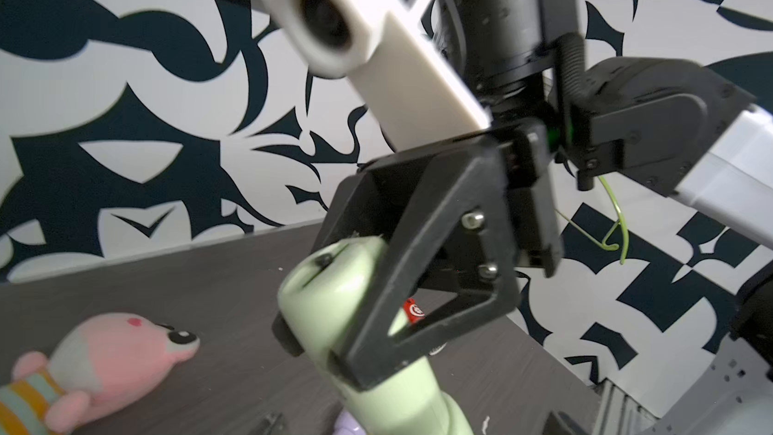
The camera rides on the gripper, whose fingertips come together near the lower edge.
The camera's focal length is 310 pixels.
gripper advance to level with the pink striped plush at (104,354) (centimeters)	17.5
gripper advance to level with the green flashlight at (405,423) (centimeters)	1.5
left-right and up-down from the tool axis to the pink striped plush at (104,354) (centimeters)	31.1 to the left / 13.6 down
